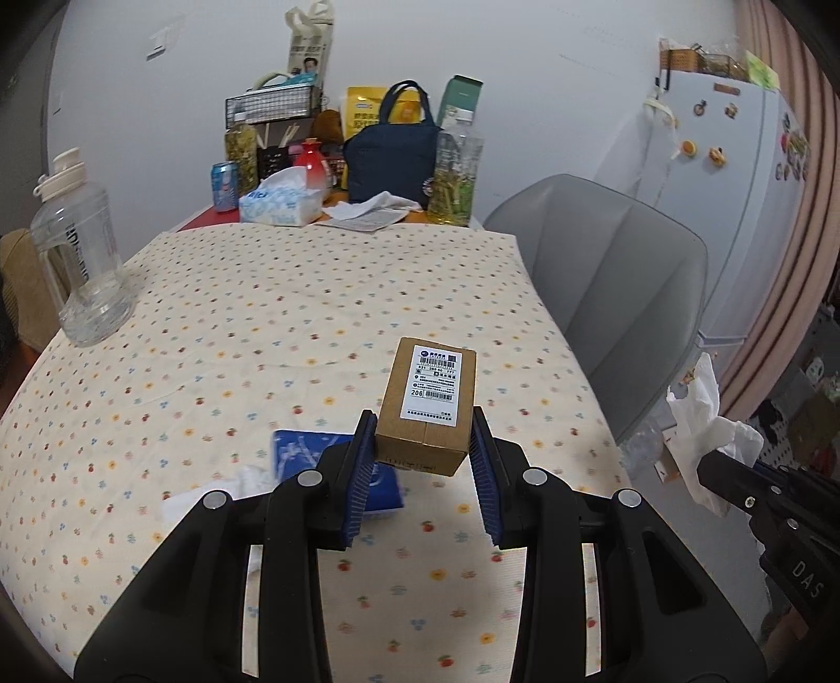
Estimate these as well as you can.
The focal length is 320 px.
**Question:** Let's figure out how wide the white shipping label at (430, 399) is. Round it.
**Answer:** Best guess: 2 cm.

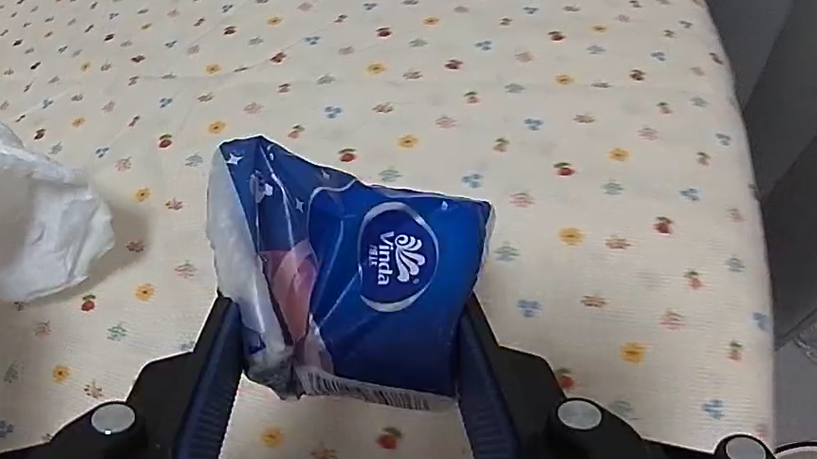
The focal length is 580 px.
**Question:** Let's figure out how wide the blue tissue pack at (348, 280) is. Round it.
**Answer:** Best guess: 5 cm.

